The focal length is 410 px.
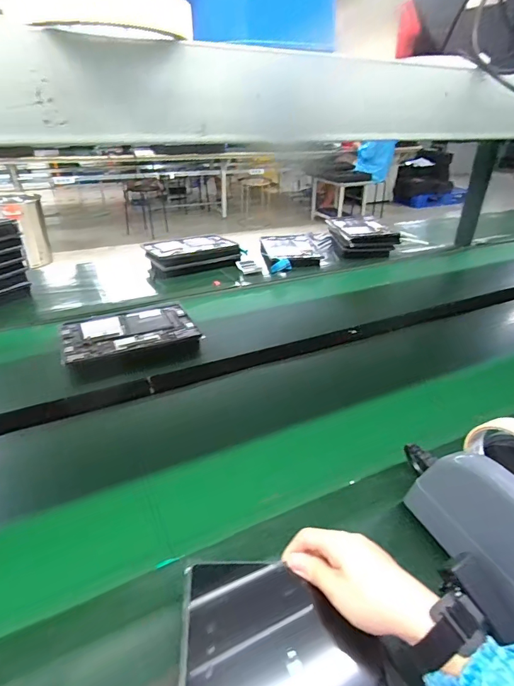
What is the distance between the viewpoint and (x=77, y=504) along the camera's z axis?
662mm

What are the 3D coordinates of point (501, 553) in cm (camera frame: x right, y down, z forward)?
(23.0, 19.9, 38.5)

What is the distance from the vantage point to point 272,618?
1.200 ft

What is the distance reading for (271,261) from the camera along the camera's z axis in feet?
3.917

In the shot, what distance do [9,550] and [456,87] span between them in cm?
76.5

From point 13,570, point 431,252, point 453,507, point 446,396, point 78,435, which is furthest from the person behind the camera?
point 431,252

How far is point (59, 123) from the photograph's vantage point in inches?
8.28

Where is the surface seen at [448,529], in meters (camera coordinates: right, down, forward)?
(0.206, 0.200, 0.438)

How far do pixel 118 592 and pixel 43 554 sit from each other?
11.05 inches

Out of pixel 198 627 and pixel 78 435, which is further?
pixel 78 435

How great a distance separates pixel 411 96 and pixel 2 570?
760 millimetres

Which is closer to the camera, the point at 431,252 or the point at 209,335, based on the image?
the point at 209,335

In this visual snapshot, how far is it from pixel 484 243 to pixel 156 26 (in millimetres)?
1506

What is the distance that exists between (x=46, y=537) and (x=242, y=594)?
402 millimetres

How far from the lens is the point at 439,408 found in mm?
1097

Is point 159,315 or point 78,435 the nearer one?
point 78,435

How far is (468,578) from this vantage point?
0.410 meters

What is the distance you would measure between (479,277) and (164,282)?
1203 millimetres

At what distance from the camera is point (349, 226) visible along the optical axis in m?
1.431

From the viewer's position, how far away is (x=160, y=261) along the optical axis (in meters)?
1.131

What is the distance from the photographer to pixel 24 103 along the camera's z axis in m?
0.201

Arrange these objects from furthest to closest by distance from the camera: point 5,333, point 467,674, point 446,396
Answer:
point 446,396 → point 5,333 → point 467,674

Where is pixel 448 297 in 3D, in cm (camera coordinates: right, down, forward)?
(75.9, -18.1, 161.8)
